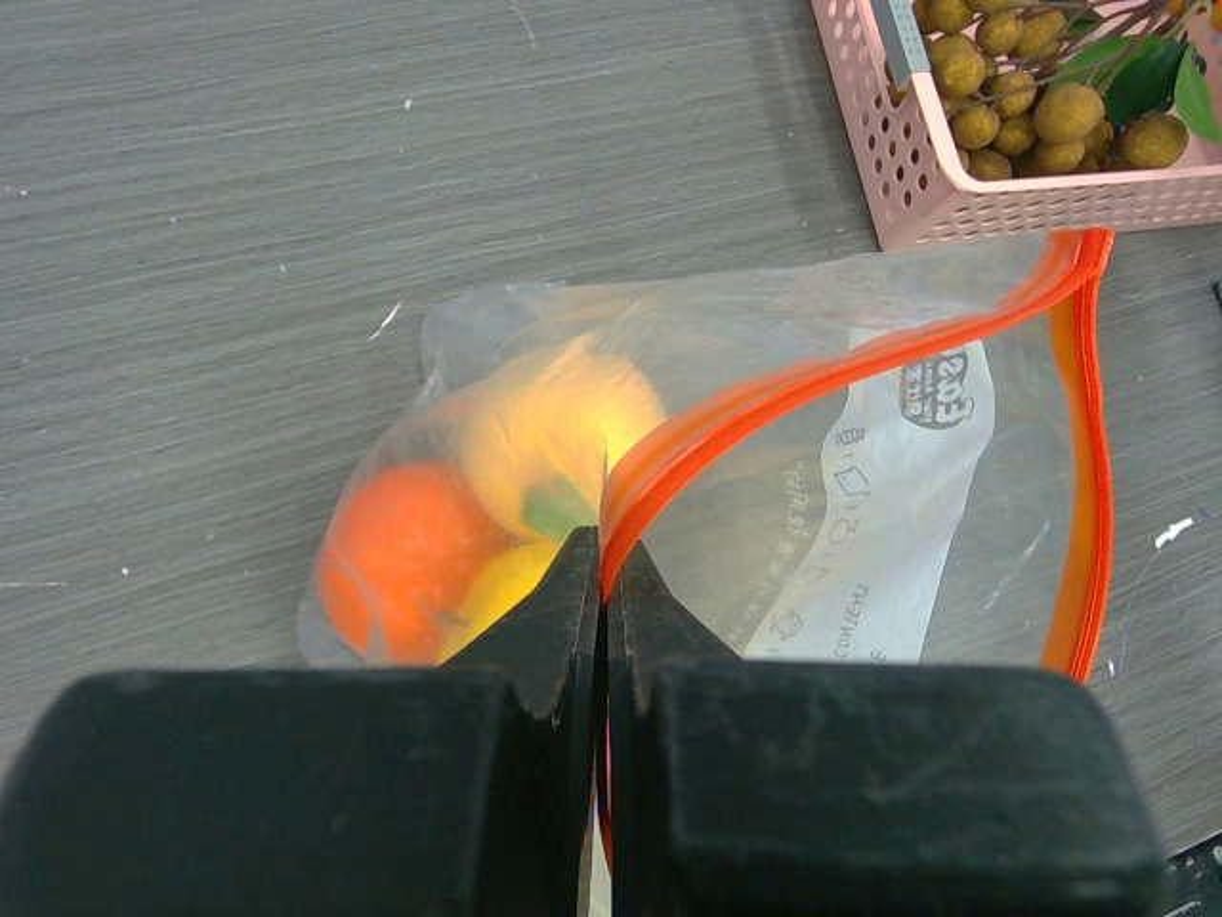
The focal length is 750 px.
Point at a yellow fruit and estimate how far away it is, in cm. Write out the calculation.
Location: (1156, 142)
Edge pixels: (1155, 115), (1155, 167)
Apparent size = 167 − 115 = 52 px
Real size ≈ 2.4 cm
Distance = focal length × real size ÷ apparent size = 750 × 2.4 ÷ 52 = 34.6 cm
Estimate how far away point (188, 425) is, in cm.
33.7
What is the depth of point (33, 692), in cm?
30.4
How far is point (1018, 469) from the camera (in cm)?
41.3
